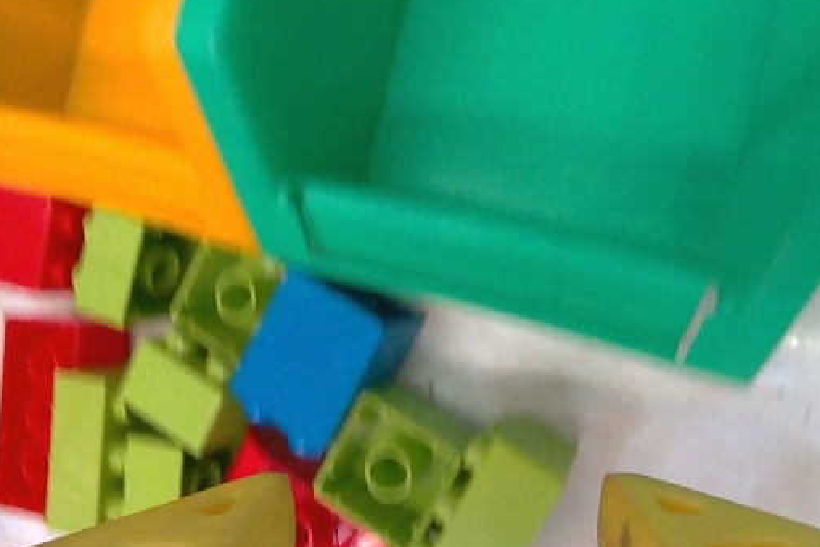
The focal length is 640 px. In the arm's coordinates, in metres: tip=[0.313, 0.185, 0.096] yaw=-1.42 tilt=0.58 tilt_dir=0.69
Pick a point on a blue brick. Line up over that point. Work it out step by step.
Blue brick: at (306, 357)
Going straight down, the gripper lands at: (544, 404)
Gap right in the picture ≈ -0.058 m
Gap up in the picture ≈ 0.014 m
Picture right, in the arm's axes = (cos(yaw), sin(yaw)) = (cos(-1.42), sin(-1.42)) = (0.150, -0.989)
Picture up, in the arm's axes = (-sin(yaw), cos(yaw)) = (0.989, 0.150)
Move = gap right * picture right + gap up * picture up = -0.058 * (0.150, -0.989) + 0.014 * (0.989, 0.150) = (0.005, 0.059) m
New position = tip + move = (0.313, 0.185) + (0.005, 0.059) = (0.318, 0.244) m
Length of the move = sqrt(0.005^2 + 0.059^2) = 0.059 m
Already lined up (within 0.02 m)? 0.059 >= 0.02, so no
